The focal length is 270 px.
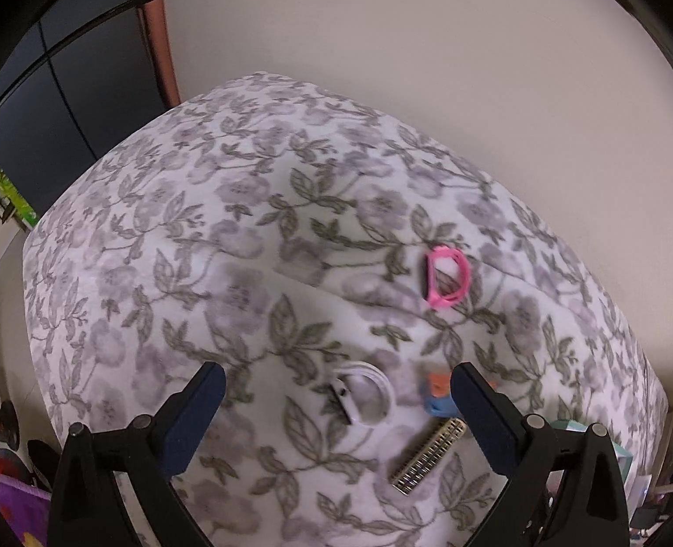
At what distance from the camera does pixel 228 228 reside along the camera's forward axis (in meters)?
0.278

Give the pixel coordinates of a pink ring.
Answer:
[447,278]

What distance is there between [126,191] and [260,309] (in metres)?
0.310

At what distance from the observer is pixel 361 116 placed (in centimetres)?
39.8

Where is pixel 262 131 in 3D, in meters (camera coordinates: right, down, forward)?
(-0.114, -0.222, 0.368)

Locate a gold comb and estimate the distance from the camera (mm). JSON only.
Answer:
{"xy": [430, 458], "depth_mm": 170}

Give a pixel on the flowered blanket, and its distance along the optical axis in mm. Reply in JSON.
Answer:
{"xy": [215, 267], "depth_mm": 248}

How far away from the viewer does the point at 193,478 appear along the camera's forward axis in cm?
15.8

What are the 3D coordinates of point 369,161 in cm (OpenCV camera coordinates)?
(4.4, -15.1, 34.0)

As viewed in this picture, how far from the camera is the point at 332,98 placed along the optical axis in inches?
16.84

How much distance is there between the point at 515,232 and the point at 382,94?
1.067 feet

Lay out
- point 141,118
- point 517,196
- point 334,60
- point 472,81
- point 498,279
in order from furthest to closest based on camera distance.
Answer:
point 141,118, point 334,60, point 517,196, point 472,81, point 498,279

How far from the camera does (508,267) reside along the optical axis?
0.906ft

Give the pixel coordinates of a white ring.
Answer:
[364,399]

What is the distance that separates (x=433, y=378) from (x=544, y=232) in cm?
29.0

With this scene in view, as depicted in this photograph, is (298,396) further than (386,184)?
No

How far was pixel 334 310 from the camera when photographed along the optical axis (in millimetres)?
238

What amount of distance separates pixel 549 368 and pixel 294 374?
0.903ft

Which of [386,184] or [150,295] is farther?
[386,184]

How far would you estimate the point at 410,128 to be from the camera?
0.390 metres

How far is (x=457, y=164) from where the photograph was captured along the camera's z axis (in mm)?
353
